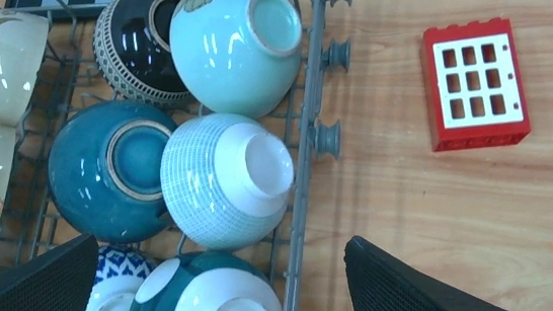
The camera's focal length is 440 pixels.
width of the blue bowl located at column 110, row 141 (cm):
8.8
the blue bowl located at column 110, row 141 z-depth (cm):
31.2
